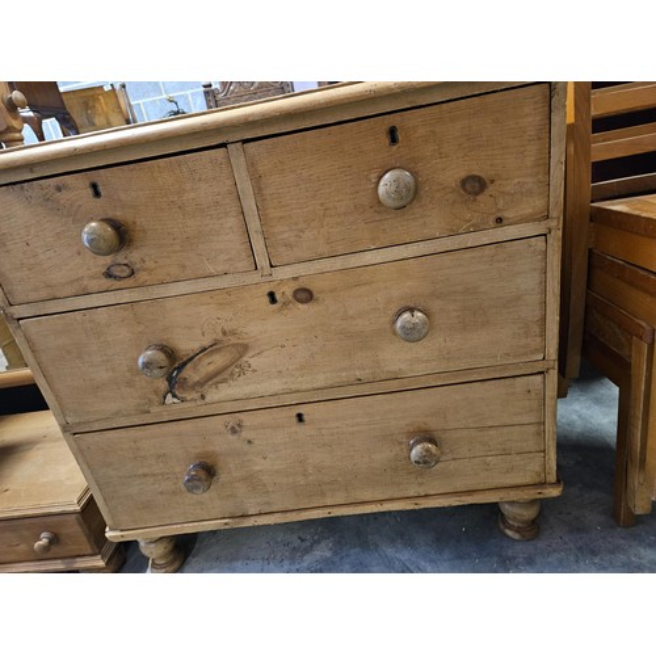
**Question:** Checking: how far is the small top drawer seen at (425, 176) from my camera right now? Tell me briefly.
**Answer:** Close to 67.1 centimeters.

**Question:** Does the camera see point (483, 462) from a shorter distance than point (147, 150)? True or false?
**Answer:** false

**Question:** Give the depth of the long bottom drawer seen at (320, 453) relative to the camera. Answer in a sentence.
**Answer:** That's 84.5 centimeters.

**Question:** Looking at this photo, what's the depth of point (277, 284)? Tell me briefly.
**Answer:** Approximately 73.7 centimeters.

